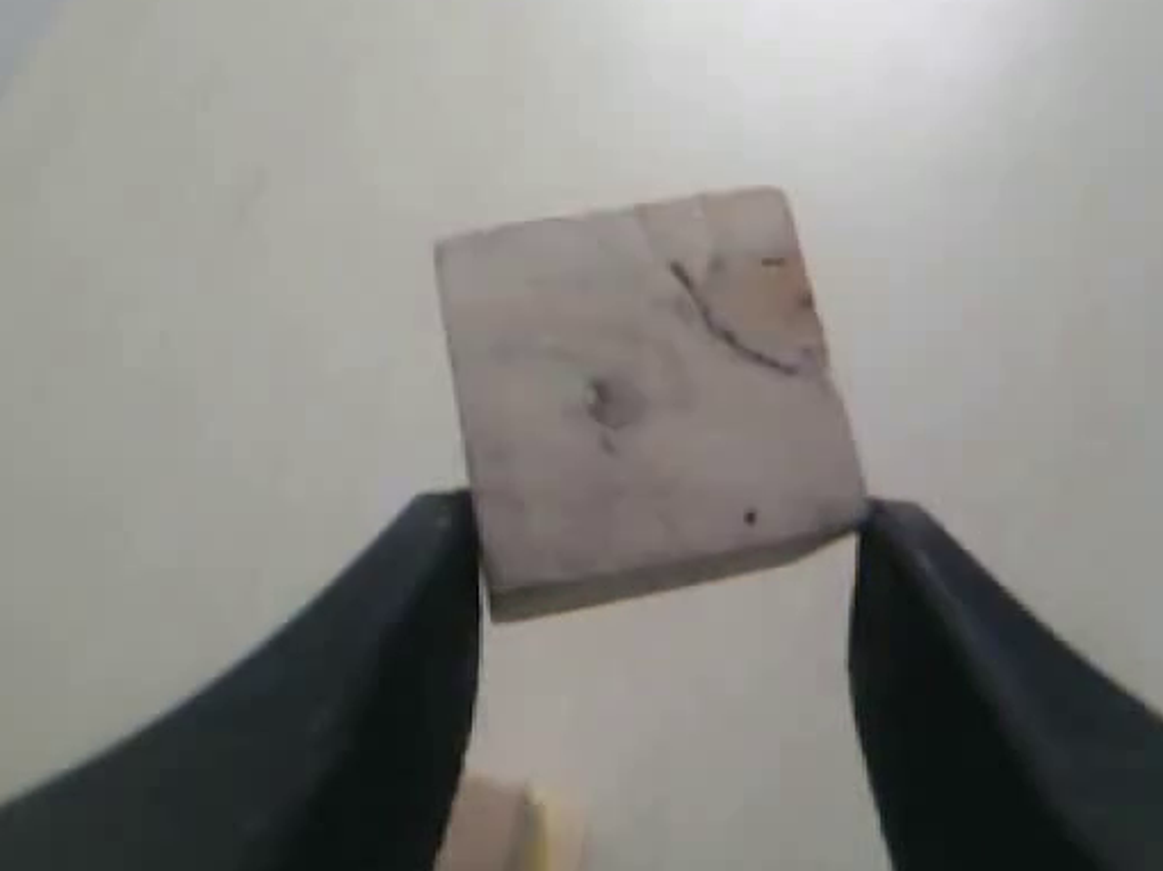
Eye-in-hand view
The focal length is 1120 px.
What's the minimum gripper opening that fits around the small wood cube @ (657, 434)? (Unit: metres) My estimate is 0.038 m.
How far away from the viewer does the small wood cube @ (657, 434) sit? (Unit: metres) Somewhere near 0.114 m.
